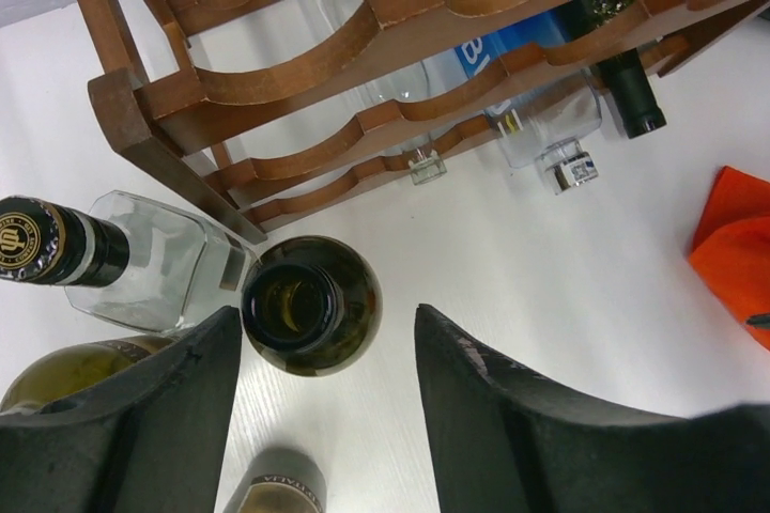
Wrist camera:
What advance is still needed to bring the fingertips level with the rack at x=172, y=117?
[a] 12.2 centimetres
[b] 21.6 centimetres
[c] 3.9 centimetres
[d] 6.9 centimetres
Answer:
d
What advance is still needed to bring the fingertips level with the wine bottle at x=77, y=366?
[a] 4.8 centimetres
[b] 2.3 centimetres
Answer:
b
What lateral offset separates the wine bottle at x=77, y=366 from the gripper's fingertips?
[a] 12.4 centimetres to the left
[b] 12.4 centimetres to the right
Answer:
a
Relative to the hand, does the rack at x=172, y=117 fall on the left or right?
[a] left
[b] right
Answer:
a
